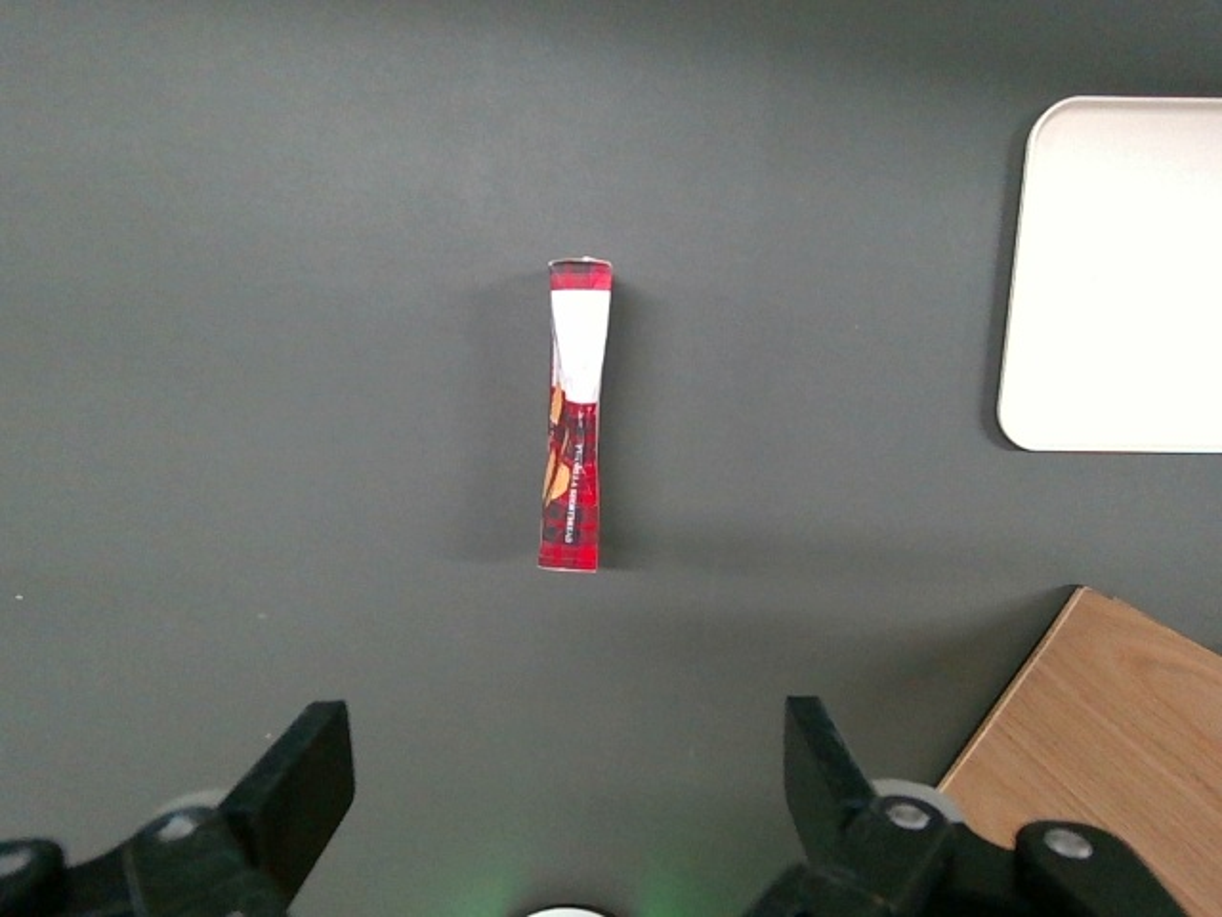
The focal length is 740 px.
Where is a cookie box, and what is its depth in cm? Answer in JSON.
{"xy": [573, 417], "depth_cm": 48.9}
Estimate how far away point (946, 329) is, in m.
0.585
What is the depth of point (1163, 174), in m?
0.561
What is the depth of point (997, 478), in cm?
60.8
